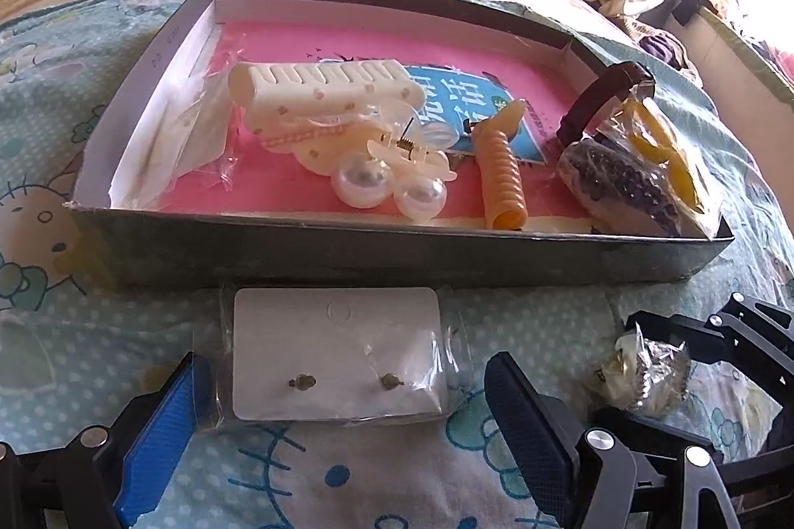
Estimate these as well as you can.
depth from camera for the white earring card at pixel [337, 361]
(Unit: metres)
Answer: 0.11 metres.
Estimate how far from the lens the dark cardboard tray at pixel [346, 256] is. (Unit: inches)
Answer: 4 inches.
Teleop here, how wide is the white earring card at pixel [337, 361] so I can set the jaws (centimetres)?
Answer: 4 centimetres.
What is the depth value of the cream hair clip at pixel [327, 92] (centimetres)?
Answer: 13 centimetres.
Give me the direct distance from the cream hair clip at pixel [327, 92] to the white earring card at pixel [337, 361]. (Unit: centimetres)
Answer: 9 centimetres.
